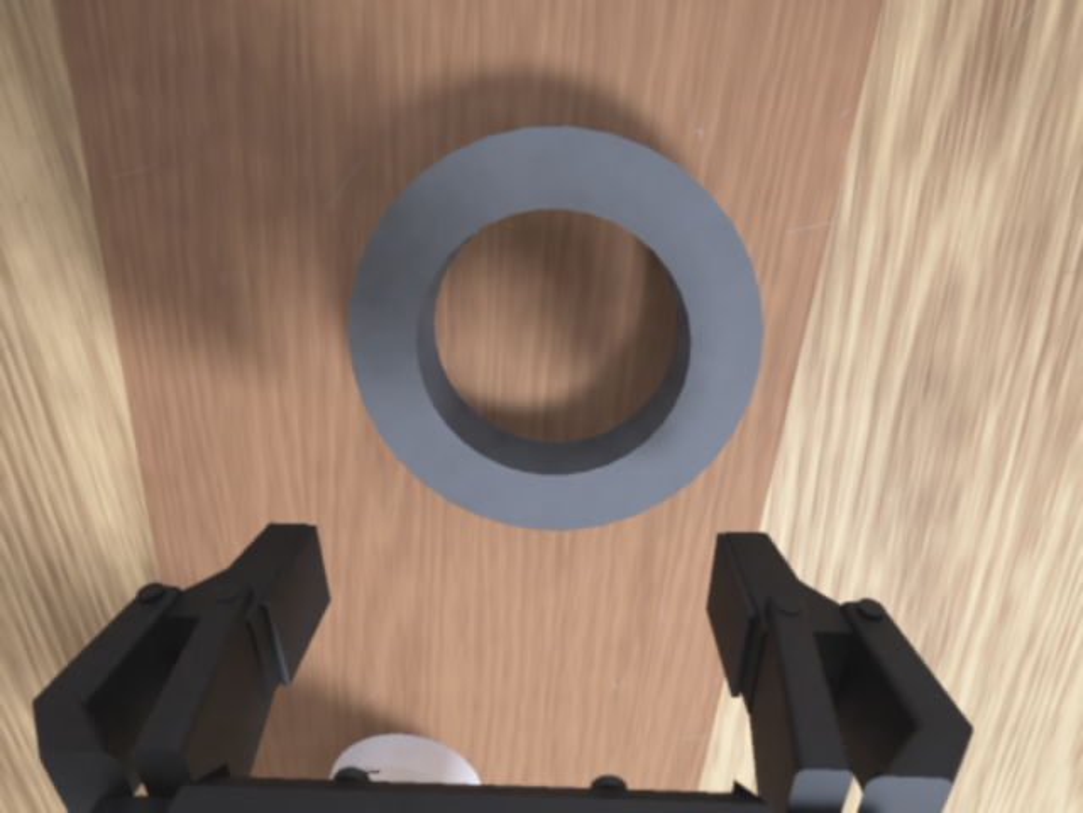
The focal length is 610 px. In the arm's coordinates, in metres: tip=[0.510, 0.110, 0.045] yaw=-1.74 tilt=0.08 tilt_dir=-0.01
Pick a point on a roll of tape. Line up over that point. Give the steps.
Roll of tape: pixel (498, 456)
Spot straight below the gripper: (527, 482)
Error right in the picture ≈ -0.009 m
Error up in the picture ≈ 0.007 m
Picture right, in the arm's axes = (cos(yaw), sin(yaw)) = (cos(-1.74), sin(-1.74)) = (-0.168, -0.986)
Picture up, in the arm's axes = (-sin(yaw), cos(yaw)) = (0.986, -0.168)
Move = error right × picture right + error up × picture up = -0.009 × (-0.168, -0.986) + 0.007 × (0.986, -0.168) = (0.008, 0.008) m
Target = tip + move = (0.510, 0.110) + (0.008, 0.008) = (0.518, 0.118) m
Length of the move = √(0.008² + 0.008²) = 0.011 m
Lined up already (within 0.02 m)? 0.011 < 0.02, so yes
